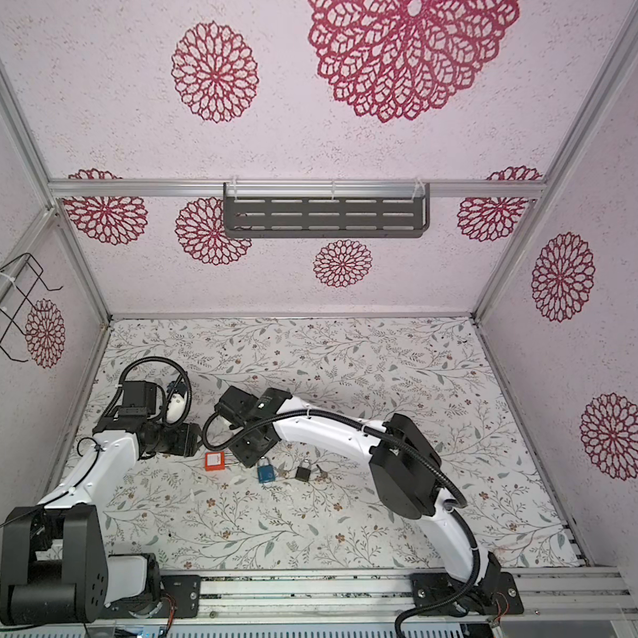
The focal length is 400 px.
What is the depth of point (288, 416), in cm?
63.5
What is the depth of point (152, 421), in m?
0.762
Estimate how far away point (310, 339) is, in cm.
118.2
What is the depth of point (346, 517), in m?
0.857
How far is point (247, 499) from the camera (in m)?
0.882
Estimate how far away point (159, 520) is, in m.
0.852
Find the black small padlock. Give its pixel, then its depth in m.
(304, 475), 0.915 m
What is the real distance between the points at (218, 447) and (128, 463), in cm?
15.9
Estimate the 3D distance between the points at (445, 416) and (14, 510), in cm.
92.8
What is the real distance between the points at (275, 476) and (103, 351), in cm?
63.7
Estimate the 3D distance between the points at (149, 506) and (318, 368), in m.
0.553
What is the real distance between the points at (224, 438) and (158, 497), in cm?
19.9
